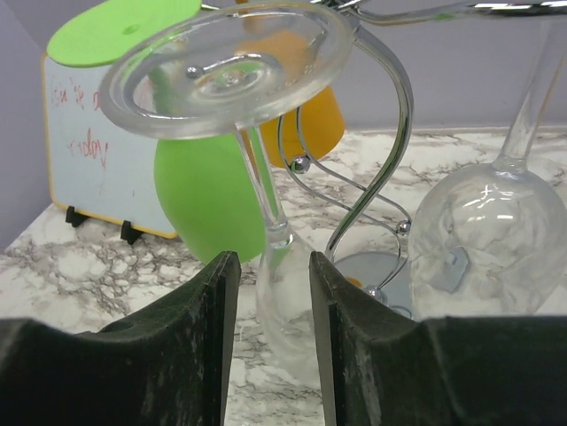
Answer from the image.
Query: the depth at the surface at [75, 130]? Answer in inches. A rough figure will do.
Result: Its depth is about 23 inches.
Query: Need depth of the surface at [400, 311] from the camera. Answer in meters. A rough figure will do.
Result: It's 0.36 meters away.
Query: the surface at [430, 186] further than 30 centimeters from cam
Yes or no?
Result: yes
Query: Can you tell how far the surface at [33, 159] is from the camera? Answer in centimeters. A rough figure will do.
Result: 72 centimeters.
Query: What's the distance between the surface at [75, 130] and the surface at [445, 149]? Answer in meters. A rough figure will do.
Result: Somewhere around 0.62 meters.
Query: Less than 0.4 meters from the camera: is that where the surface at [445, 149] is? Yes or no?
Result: no
